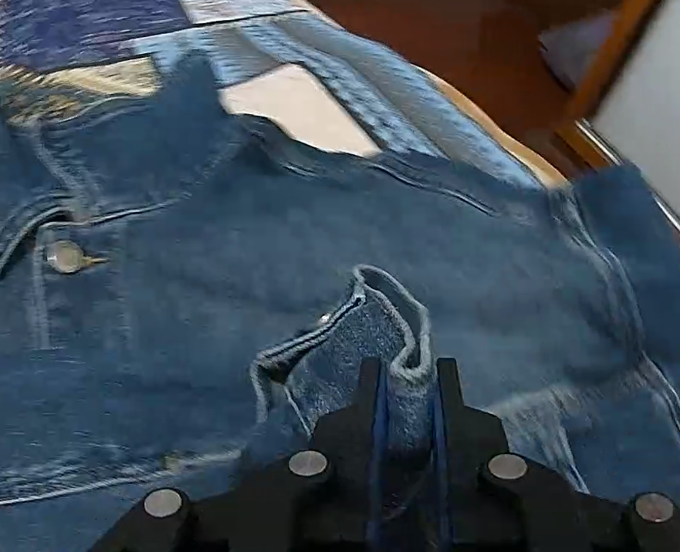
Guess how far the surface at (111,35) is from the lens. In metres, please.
0.360 m
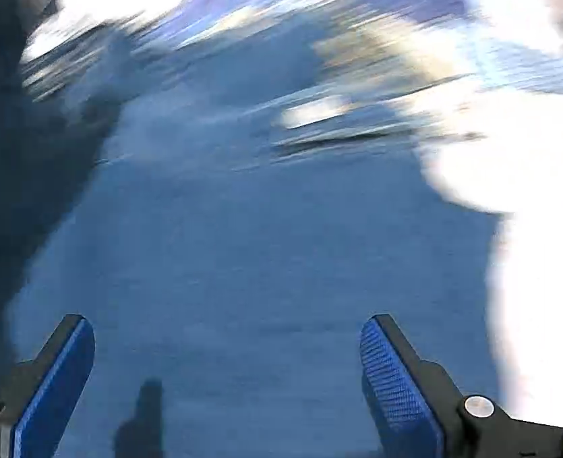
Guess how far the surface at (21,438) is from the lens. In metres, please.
0.059 m
